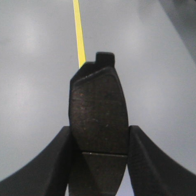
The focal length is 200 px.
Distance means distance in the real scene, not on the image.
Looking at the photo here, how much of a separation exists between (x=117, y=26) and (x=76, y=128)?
1.950 meters

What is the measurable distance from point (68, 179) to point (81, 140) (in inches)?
0.82

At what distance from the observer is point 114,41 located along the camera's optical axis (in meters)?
1.770

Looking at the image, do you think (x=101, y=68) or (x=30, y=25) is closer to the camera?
(x=101, y=68)

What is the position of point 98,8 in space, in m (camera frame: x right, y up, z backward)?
(0.010, 0.939, -2.074)

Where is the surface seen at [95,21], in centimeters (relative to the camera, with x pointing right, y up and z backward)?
(-3.0, 74.6, -192.3)

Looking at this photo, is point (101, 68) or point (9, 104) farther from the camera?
point (9, 104)

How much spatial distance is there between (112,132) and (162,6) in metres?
2.521

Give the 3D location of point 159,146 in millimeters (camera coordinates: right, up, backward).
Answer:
(363, -288, -1203)

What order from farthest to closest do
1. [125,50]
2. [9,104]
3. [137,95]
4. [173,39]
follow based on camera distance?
[173,39] → [125,50] → [137,95] → [9,104]

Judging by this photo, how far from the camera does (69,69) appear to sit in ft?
4.874

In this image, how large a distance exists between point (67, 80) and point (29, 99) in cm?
26.4

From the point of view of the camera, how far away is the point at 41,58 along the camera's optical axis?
151.9cm

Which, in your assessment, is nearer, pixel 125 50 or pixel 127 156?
pixel 127 156

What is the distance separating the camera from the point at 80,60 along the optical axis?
5.088 ft

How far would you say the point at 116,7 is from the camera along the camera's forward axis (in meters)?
2.133

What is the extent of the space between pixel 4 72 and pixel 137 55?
1.044 metres

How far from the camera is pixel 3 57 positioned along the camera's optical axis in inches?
58.41

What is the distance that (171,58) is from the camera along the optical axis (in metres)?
1.728

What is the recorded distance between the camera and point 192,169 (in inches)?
45.53

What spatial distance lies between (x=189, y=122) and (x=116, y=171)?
4.486 feet

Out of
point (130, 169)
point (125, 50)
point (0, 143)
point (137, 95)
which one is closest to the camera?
point (130, 169)

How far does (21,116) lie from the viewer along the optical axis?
1.210m
